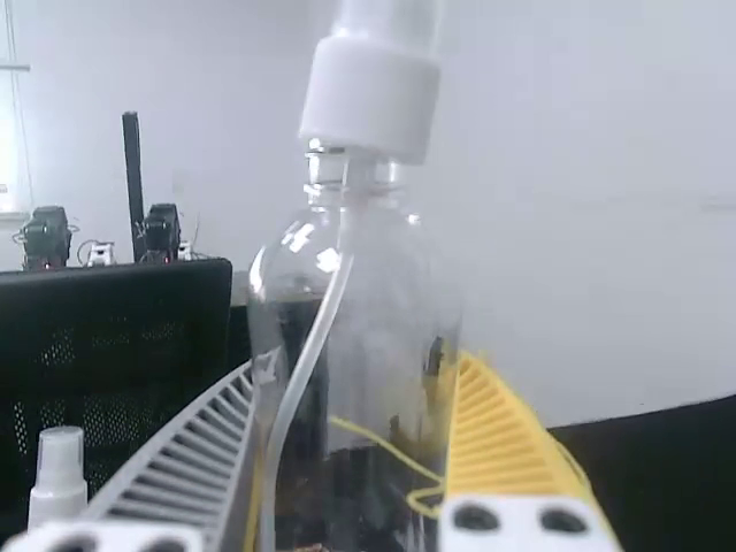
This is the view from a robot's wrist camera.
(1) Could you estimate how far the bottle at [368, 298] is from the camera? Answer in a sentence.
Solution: The distance from the camera to the bottle at [368, 298] is 9.3cm.
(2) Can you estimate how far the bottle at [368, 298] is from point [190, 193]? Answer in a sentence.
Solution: The distance of point [190, 193] from the bottle at [368, 298] is about 177.3cm.
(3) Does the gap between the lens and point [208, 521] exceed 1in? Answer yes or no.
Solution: Yes.
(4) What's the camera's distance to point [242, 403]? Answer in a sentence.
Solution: From the lens, point [242, 403] is about 10.6cm away.
